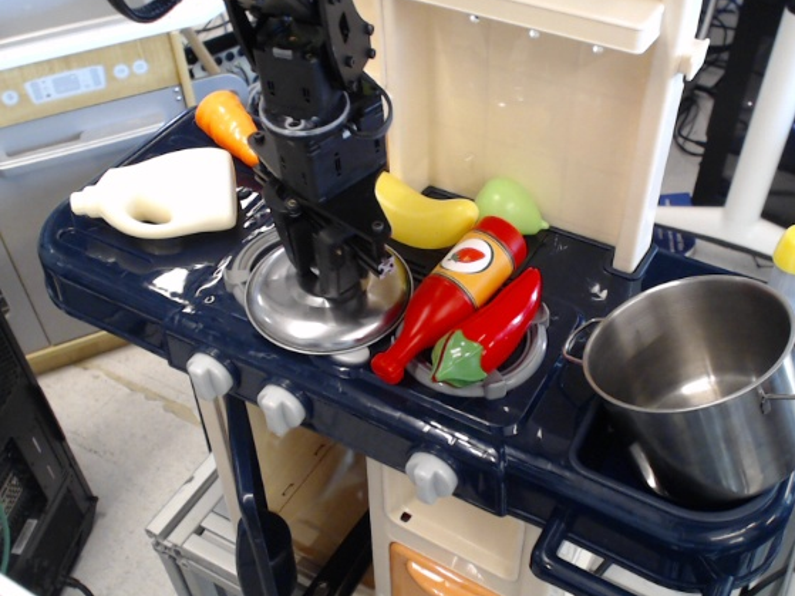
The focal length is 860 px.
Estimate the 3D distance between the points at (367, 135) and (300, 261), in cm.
9.3
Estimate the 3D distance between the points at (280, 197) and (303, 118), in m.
0.067
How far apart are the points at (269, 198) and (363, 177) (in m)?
0.053
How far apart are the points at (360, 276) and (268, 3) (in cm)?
16.5
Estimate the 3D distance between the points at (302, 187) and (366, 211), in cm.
3.2
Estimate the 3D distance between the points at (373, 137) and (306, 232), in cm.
7.5
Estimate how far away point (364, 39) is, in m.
0.378
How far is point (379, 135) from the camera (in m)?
0.409
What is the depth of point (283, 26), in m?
0.362
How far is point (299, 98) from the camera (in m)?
0.368
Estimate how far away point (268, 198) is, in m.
0.436
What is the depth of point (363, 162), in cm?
41.2
